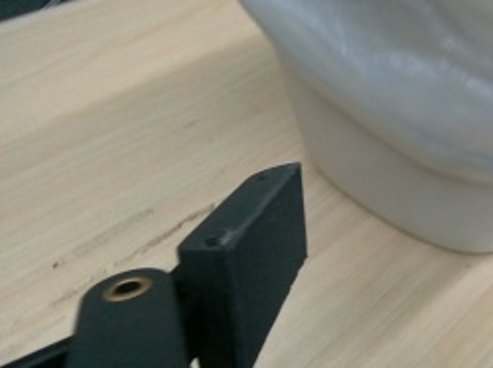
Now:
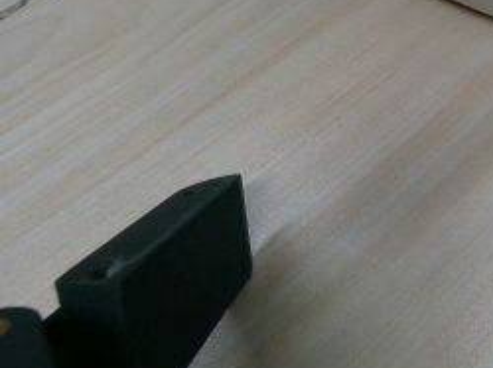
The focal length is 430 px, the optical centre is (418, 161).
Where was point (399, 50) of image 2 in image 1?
[371, 254]
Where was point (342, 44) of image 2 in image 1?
[343, 250]
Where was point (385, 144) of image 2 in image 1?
[362, 306]
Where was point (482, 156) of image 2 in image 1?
[408, 313]
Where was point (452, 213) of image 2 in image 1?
[392, 342]
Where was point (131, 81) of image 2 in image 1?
hidden
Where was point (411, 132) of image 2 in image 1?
[375, 300]
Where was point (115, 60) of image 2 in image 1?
hidden
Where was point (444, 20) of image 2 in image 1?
[395, 237]
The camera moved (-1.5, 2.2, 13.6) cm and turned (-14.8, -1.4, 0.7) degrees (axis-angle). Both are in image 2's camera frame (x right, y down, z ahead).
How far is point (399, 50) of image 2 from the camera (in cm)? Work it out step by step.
Same point in image 1: (371, 254)
Lens distortion: small
Corrected for the turn = (371, 254) rotated by (14.8, 1.4, -0.7) degrees = (383, 142)
Shift in y = 142 - 50 = 92 px
Pixels from centre = 142 - 161 = -19 px
Depth = (focal length * move down - pixels from centre * move ahead) / shift = (430 * 2.2 - (-19) * 13.6) / 92 = (946 - (-258.4)) / 92 = 1204.4 / 92 = 13.1 cm
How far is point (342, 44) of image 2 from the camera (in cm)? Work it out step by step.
Same point in image 1: (343, 250)
Lens distortion: small
Corrected for the turn = (343, 250) rotated by (14.8, 1.4, -0.7) degrees = (356, 138)
Shift in y = 138 - 44 = 94 px
Pixels from centre = 138 - 161 = -23 px
Depth = (focal length * move down - pixels from centre * move ahead) / shift = (430 * 2.2 - (-23) * 13.6) / 94 = (946 - (-312.8)) / 94 = 1258.8 / 94 = 13.4 cm
